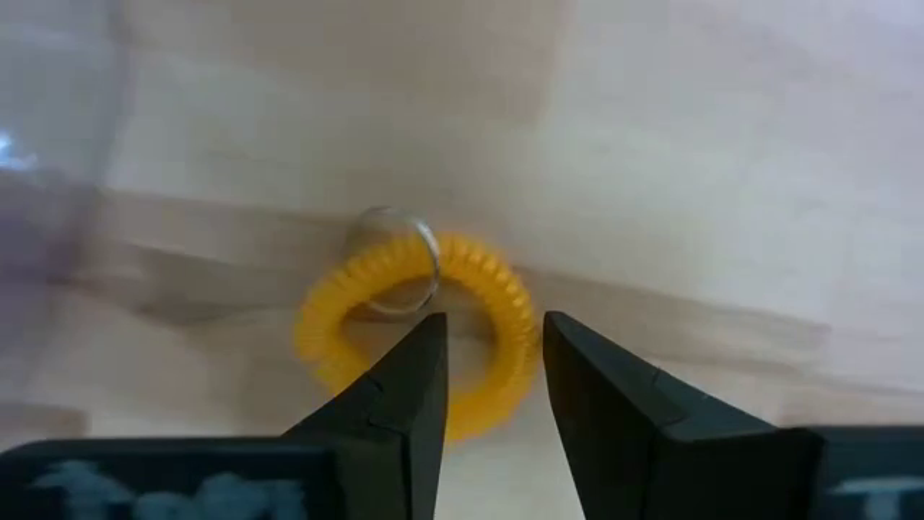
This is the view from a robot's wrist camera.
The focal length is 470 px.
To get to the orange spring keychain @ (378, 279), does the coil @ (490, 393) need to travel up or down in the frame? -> Up.
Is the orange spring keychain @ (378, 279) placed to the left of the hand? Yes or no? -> Yes.
